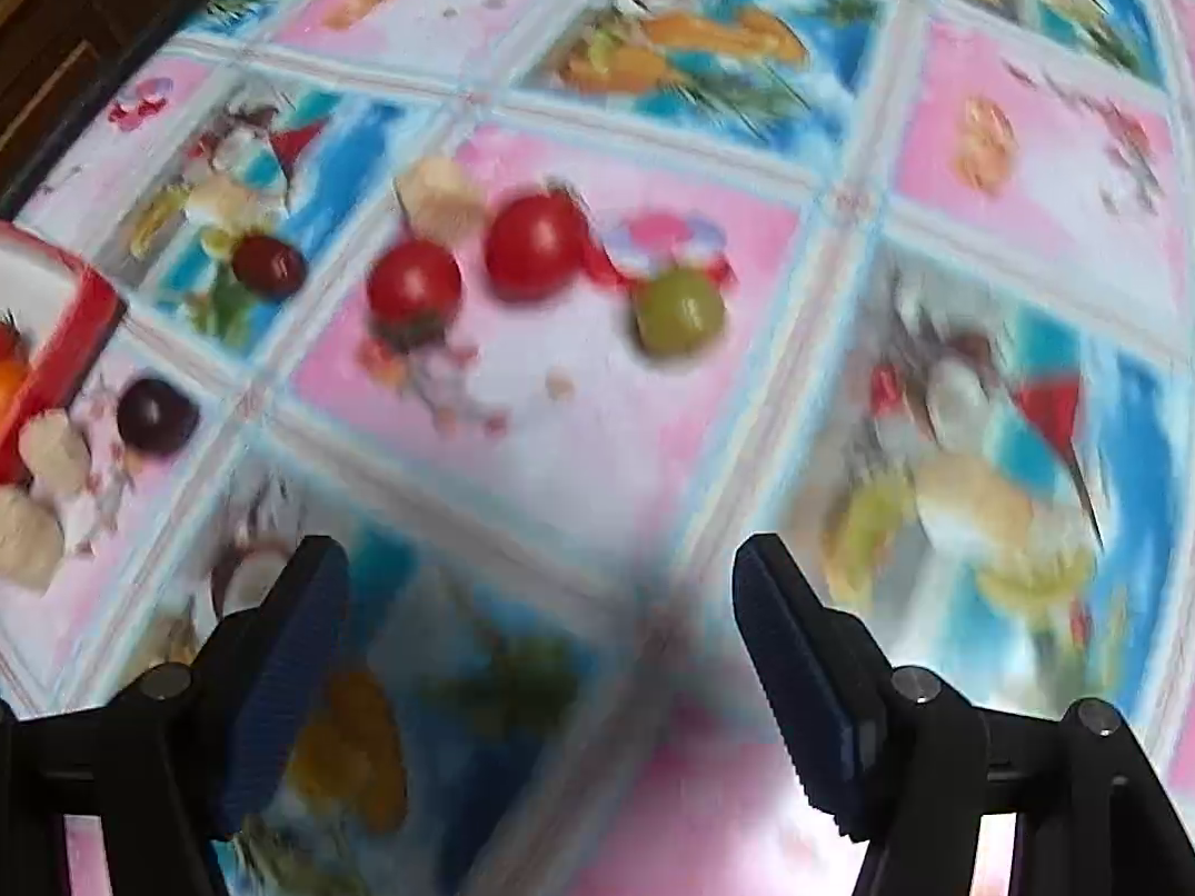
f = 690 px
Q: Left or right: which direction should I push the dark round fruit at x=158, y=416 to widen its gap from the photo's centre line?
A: Left.
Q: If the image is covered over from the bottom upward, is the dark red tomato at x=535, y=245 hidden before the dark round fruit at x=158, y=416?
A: No.
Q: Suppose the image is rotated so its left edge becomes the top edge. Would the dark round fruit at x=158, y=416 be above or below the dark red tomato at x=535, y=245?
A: Above.
